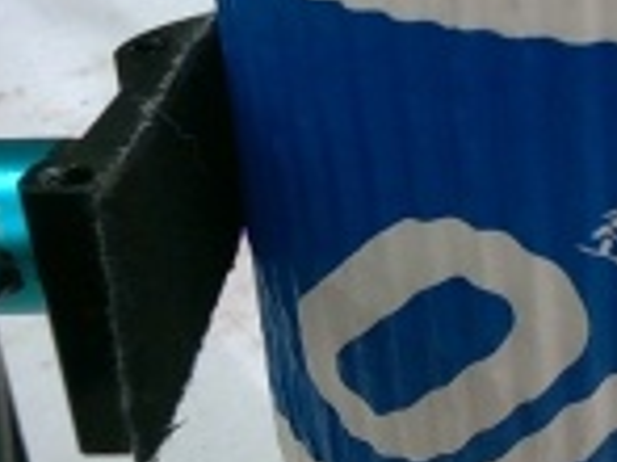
Point [312, 338] — depth in inches?
Answer: 3.3 inches
Point [35, 65] — depth in inches?
Answer: 14.9 inches
Point [610, 459] — depth in inches?
Answer: 3.1 inches
Point [169, 258] — depth in inches?
Answer: 3.2 inches
Point [56, 111] — depth in inches?
Answer: 13.8 inches
Point [455, 300] — depth in inches?
Answer: 2.8 inches
please estimate depth for point [614, 258]
Report lengths in inches.
Answer: 2.6 inches
